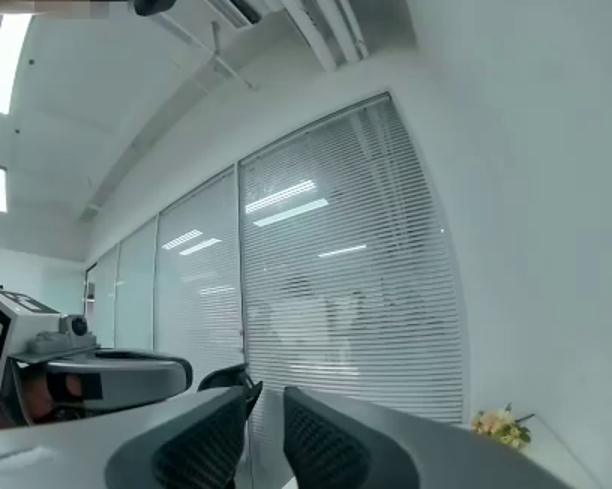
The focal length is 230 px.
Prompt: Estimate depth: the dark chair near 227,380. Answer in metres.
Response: Looks like 0.854 m.

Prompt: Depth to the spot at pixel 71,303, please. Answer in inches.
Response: Maybe 103.3 in.

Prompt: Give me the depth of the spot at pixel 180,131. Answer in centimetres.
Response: Maybe 220.7 cm.

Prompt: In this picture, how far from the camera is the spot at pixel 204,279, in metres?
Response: Around 1.507 m.

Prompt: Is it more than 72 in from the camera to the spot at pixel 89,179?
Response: yes

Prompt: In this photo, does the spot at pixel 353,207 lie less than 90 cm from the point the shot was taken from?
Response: no

